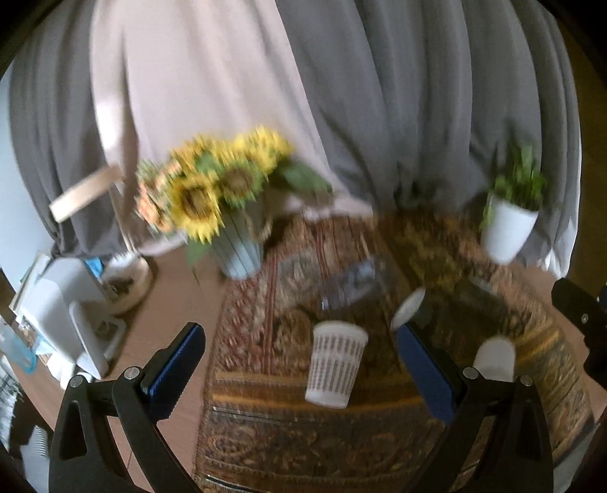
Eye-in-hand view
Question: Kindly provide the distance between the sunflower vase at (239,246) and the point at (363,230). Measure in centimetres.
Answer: Roughly 30.0 cm

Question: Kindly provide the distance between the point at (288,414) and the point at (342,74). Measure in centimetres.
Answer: Roughly 53.7 cm

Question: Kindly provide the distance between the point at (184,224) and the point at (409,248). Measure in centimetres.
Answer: Roughly 44.8 cm

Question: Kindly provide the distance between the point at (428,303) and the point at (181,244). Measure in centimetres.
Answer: Roughly 60.1 cm

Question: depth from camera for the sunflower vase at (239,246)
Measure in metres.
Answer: Roughly 0.405 m

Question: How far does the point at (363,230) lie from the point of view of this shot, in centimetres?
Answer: Roughly 54.7 cm

